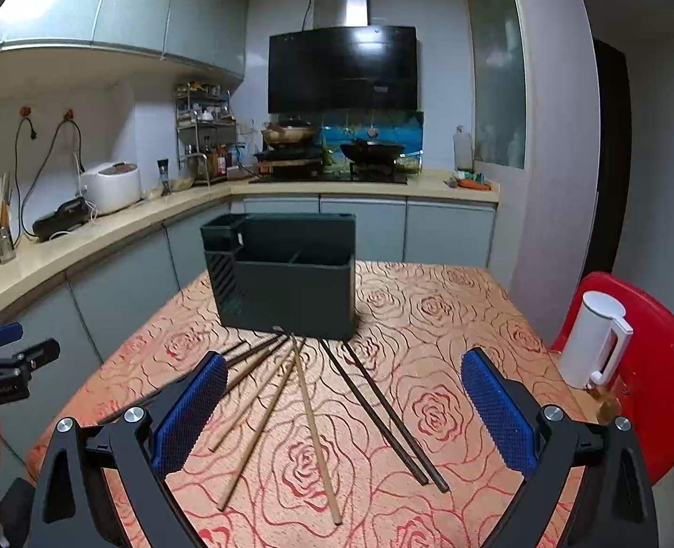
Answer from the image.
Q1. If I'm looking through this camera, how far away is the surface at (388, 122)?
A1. 1.486m

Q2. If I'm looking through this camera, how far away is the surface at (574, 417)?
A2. 0.222m

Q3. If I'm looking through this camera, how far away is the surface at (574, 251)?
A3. 0.781m

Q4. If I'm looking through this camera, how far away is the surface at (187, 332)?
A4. 0.413m

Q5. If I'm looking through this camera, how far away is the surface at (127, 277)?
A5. 0.721m

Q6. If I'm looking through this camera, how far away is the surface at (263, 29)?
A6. 1.327m

